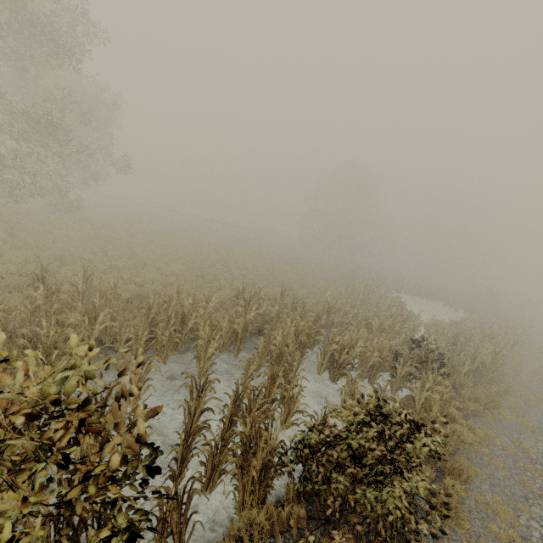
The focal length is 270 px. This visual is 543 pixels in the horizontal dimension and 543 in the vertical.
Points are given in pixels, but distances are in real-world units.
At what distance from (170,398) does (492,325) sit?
2668 cm

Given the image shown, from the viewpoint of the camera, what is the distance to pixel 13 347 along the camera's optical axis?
5.60m

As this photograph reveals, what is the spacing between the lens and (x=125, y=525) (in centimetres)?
236

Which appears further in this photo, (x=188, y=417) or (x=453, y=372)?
(x=453, y=372)

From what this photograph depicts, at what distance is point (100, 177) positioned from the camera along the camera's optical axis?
24297 mm

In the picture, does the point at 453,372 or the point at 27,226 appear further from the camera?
the point at 27,226

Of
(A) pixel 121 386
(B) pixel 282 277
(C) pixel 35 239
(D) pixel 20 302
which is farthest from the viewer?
(B) pixel 282 277

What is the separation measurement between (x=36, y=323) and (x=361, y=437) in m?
8.29

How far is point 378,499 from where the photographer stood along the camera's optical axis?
3.68 m

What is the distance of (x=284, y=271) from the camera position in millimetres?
25016

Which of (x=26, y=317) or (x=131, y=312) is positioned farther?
(x=131, y=312)

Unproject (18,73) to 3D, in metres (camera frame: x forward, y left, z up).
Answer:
(15.15, 14.13, 11.05)

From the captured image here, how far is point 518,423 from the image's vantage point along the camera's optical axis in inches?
406

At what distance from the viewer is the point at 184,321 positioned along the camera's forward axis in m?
8.58

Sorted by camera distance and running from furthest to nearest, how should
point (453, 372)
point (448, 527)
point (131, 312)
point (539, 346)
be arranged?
point (539, 346) → point (453, 372) → point (131, 312) → point (448, 527)

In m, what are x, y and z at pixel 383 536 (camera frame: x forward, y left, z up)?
(3.82, -1.58, -3.73)

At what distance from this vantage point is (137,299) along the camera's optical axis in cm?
1149

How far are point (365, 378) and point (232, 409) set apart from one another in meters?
6.40

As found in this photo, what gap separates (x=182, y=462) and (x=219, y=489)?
1.02 m

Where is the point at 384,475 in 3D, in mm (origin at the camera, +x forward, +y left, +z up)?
(4105, -1713, -3086)

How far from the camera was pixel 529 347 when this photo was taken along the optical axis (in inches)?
941

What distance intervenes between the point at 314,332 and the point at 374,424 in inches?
253
